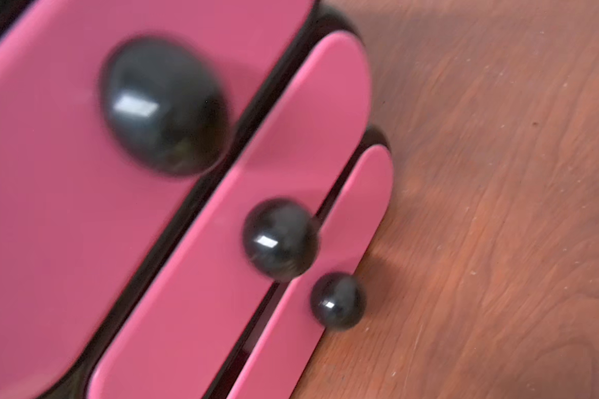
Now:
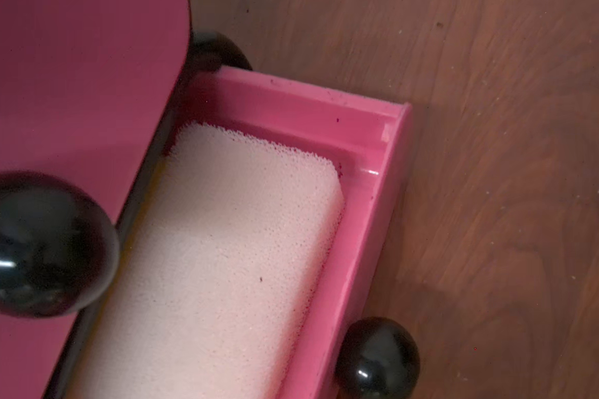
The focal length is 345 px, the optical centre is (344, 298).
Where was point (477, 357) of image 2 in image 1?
[545, 374]
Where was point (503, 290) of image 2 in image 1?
[572, 325]
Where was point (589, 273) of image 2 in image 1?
out of view
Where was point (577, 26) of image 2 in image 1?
out of view
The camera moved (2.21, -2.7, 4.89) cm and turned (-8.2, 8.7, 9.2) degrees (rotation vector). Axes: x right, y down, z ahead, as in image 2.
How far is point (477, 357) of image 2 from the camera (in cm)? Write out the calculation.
In image 1: (545, 374)
Lens distortion: small
Without the rotation = (545, 374) rotated by (8.2, -8.7, -9.2) degrees = (483, 294)
Shift in y = 294 - 357 = -63 px
Pixels from centre = 294 - 298 = -4 px
Depth = (focal length · move down - pixels from centre · move ahead) / shift = (345 · (-2.7) - (-4) · 4.89) / (-63) = (-931.5 - (-19.56)) / (-63) = -911.94 / (-63) = 14.5 cm
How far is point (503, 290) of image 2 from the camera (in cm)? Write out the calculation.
In image 1: (572, 325)
Lens distortion: small
Without the rotation = (572, 325) rotated by (8.2, -8.7, -9.2) degrees = (502, 245)
Shift in y = 245 - 290 = -45 px
Pixels from centre = 245 - 298 = -53 px
Depth = (focal length · move down - pixels from centre · move ahead) / shift = (345 · (-2.7) - (-53) · 4.89) / (-45) = (-931.5 - (-259.17)) / (-45) = -672.33 / (-45) = 14.9 cm
